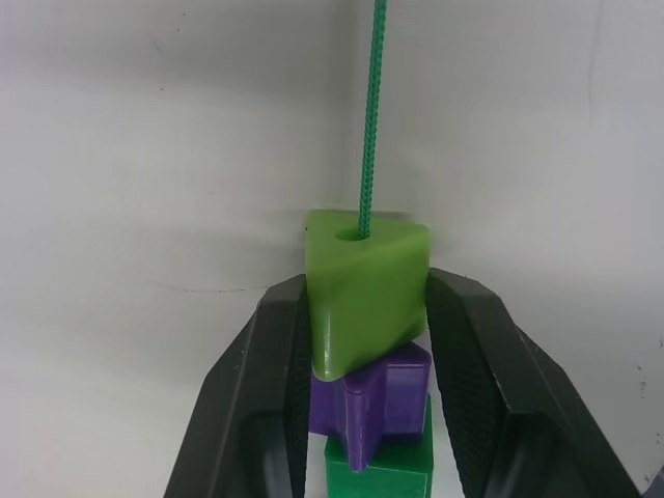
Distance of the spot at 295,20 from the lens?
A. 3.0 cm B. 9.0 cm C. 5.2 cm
B
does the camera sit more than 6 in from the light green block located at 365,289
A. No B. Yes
A
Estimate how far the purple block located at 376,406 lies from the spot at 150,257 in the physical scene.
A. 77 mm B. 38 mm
A
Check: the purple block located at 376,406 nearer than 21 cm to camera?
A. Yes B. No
A
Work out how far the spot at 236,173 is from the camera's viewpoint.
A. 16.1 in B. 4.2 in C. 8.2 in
B
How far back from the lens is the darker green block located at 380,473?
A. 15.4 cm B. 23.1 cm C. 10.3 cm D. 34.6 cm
C
